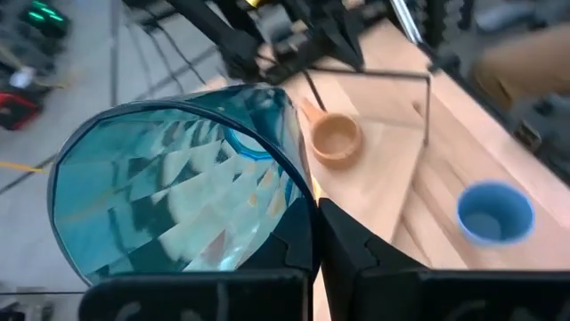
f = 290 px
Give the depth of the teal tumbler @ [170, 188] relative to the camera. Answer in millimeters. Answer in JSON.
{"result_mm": 156}
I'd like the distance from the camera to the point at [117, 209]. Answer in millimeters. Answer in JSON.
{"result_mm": 135}
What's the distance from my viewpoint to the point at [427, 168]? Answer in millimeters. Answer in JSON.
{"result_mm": 520}
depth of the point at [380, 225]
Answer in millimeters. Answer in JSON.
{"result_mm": 468}
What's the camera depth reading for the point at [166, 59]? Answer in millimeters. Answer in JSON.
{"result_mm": 2859}
